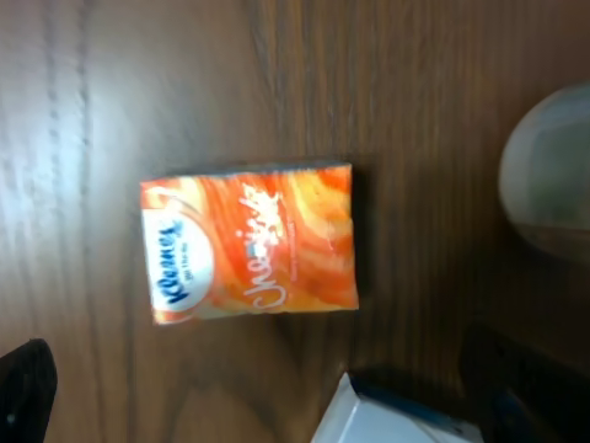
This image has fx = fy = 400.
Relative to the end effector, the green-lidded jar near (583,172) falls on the right.
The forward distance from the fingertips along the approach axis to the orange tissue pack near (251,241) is 2 inches.
